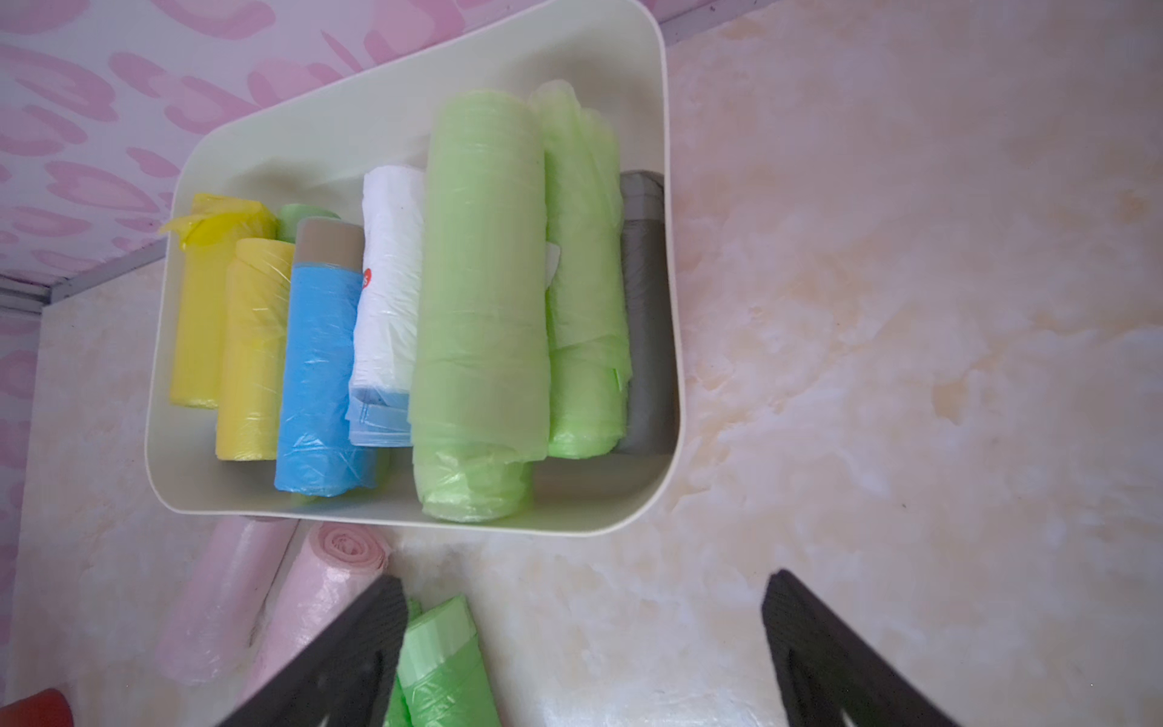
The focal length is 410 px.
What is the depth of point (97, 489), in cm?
42.0
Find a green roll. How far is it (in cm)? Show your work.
Location: (583, 168)
Endpoints: (572, 88), (592, 456)
Span in pixels = sqrt((592 - 572)**2 + (456 - 88)**2) = 369 px
True span ~ 16.1 cm
Distance from the camera = focal length * true span / span in pixels = 410 * 16.1 / 369 = 17.9 cm
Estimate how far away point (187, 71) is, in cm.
28.9
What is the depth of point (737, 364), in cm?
24.0
